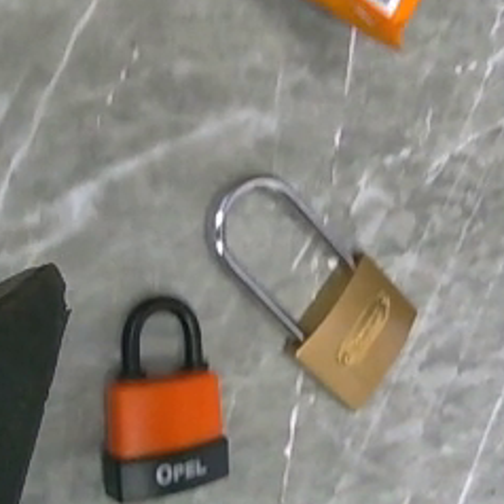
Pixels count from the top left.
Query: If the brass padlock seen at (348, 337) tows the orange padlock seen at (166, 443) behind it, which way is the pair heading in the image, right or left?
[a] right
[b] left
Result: a
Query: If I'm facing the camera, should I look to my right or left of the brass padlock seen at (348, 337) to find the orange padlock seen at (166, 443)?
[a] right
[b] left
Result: a
